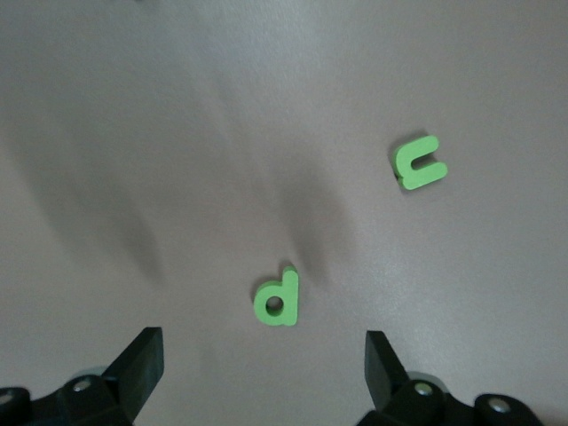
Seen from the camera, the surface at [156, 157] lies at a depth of 19 cm.
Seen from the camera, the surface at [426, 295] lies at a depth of 20 cm.
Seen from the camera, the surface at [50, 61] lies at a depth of 18 cm.
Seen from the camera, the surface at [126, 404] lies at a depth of 12 cm.
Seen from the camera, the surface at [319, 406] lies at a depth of 21 cm.
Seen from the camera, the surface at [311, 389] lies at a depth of 21 cm.
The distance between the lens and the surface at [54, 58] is 18 cm.
